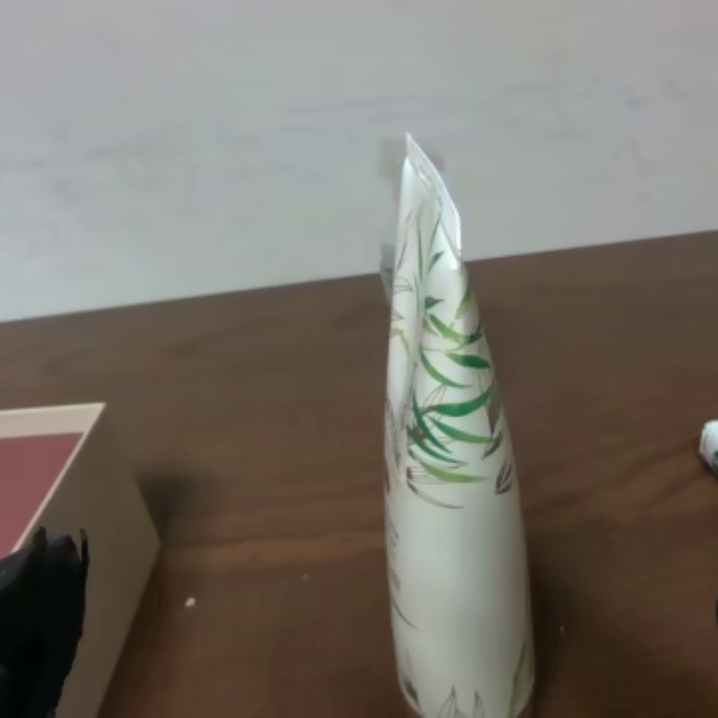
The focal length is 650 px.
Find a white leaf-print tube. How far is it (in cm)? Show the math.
Pixel: (445, 439)
Opposite edges: (385, 432), (504, 422)
Size in pixels = √((504 − 385)² + (432 − 422)²) = 119 px
Actual size ≈ 3.3 cm
Depth = focal length × actual size ÷ size in pixels = 650 × 3.3 ÷ 119 = 18.0 cm
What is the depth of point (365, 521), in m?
0.338
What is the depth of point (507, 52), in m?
0.515
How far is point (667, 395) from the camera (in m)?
0.405
